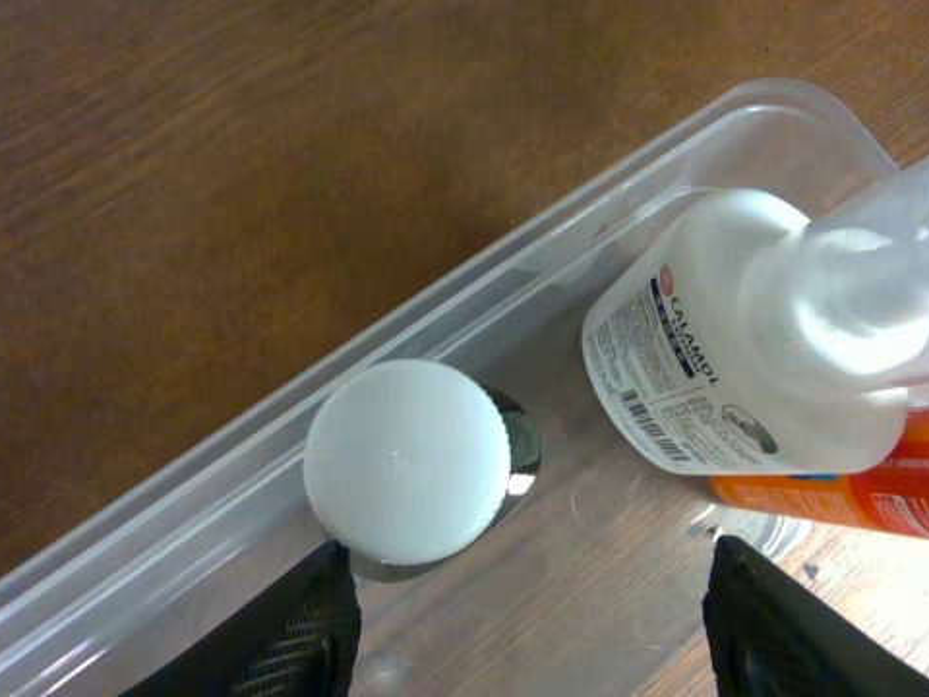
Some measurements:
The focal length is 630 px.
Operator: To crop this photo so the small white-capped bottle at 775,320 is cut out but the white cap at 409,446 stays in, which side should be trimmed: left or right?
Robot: right
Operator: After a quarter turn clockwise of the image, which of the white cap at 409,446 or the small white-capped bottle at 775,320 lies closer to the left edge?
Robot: the white cap
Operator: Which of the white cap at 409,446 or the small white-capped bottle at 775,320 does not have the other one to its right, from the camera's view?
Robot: the small white-capped bottle
